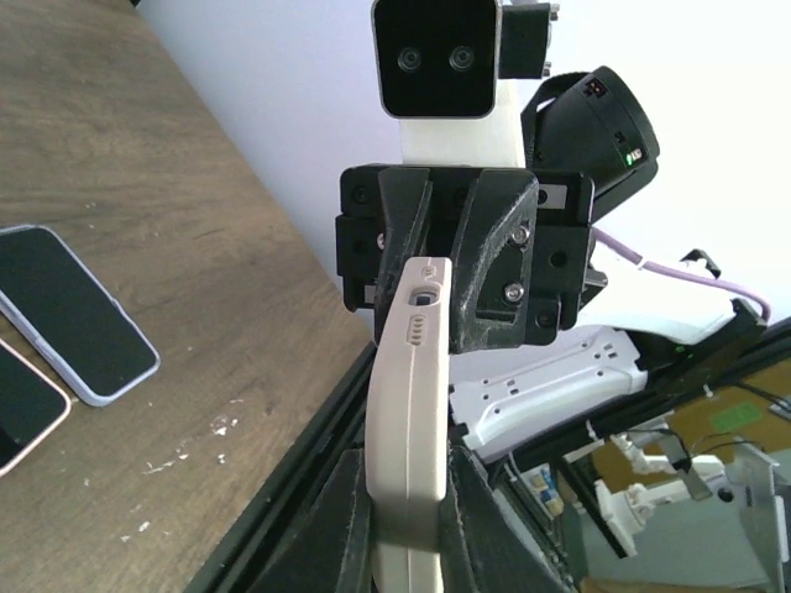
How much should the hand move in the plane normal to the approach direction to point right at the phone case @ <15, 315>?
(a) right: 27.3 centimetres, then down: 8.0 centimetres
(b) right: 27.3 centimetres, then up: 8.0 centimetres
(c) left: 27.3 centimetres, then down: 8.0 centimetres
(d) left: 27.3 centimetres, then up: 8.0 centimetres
c
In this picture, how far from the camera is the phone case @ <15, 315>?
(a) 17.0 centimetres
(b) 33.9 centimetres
b
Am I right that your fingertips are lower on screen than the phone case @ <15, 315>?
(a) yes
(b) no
a
